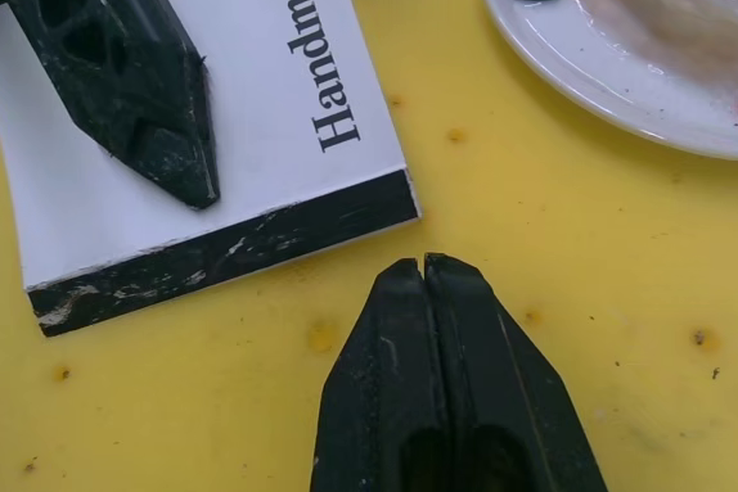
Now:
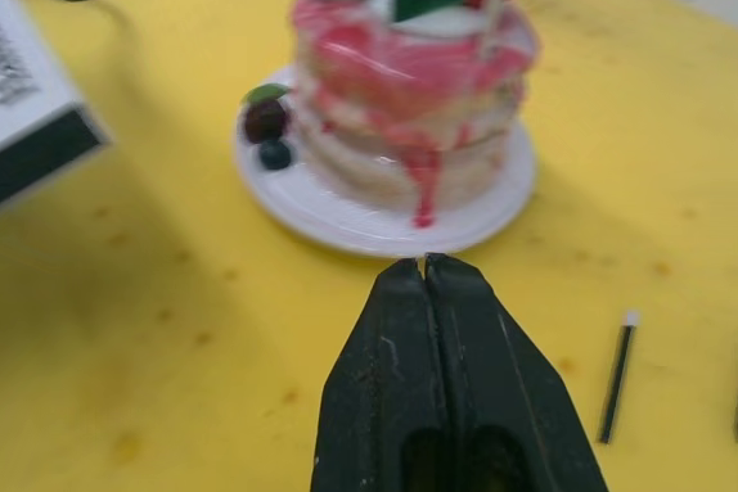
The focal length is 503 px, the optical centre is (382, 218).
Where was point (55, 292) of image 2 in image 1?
hidden
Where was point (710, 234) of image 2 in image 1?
out of view
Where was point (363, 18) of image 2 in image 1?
out of view
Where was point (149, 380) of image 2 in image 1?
[347, 252]
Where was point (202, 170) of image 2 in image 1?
out of view
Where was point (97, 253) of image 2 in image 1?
hidden
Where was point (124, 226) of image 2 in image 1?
hidden
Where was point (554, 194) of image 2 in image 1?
out of view
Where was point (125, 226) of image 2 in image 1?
hidden
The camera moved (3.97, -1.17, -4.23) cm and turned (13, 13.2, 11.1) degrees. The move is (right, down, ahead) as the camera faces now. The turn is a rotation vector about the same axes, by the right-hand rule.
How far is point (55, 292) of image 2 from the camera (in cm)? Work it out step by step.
Match in image 1: hidden, so can't triangulate
Depth by eye ≈ 16.0 cm
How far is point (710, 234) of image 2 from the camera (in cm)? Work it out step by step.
Match in image 1: out of view, so can't triangulate
Depth by eye ≈ 20.6 cm
